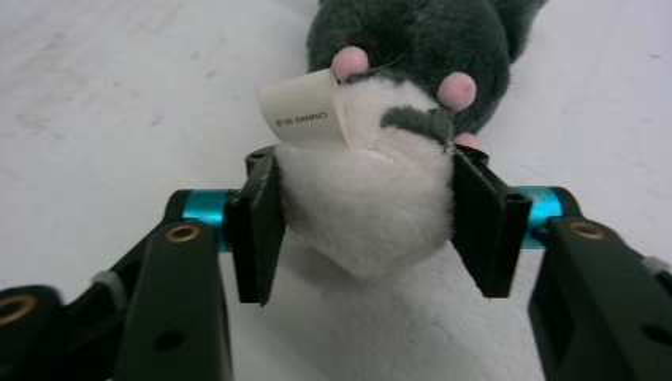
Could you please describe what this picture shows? A black robotic gripper with shiny teal bands is holding the white part of a dark grey plush toy above a pale surface.
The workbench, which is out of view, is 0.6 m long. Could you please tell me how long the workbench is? The workbench is 0.6 m long.
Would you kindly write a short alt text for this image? A gripper grasps a soft grey and white plush toy with a fabric tag.
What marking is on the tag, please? Small printed text including "SANRIO"
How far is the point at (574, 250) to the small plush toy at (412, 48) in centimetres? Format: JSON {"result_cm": 6.8}
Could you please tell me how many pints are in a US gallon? There are 8 US pints in a US gallon.
